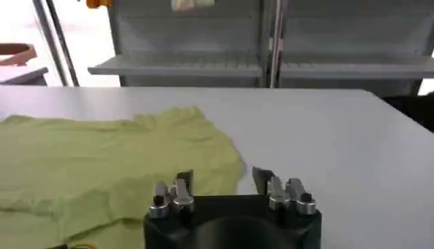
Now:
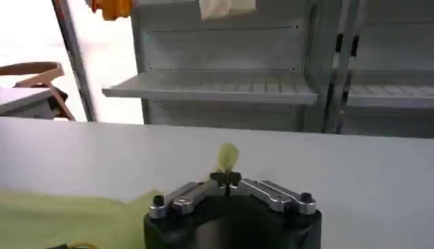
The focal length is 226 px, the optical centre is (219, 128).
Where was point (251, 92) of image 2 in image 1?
[214, 68]
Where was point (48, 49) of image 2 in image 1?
[16, 31]
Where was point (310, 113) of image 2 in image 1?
[260, 85]
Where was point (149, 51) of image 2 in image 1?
[125, 35]
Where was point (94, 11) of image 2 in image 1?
[79, 0]
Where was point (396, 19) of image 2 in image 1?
[322, 12]
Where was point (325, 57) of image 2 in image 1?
[265, 41]
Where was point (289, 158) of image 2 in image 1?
[229, 99]
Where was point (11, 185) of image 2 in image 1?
[69, 116]
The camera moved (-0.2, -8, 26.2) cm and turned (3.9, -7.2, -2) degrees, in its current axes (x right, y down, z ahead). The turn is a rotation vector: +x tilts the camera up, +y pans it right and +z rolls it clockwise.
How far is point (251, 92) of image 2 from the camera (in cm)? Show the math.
In image 1: (214, 68)
Lens distortion: small
With the camera's turn undone = (214, 68) rotated by (-3.9, 7.2, 2) degrees = (244, 84)
Parallax in y = 84 − 92 = -8 px, too small to triangulate
Estimated depth ≈ 87.6 cm
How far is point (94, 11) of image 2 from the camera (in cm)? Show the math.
In image 1: (79, 0)
Lens distortion: small
With the camera's turn undone = (79, 0) rotated by (-3.9, 7.2, 2) degrees = (123, 23)
Parallax in x = 123 − 94 = 29 px
Pixels from centre = 123 − 219 = -96 px
Depth = (focal length × move right − pixels from centre × move ahead) ÷ parallax = (226 × (-0.2) − (-96) × 26.2) ÷ 29 = (-45.2 − (-2515.2)) ÷ 29 = 2470 ÷ 29 = 85.2 cm
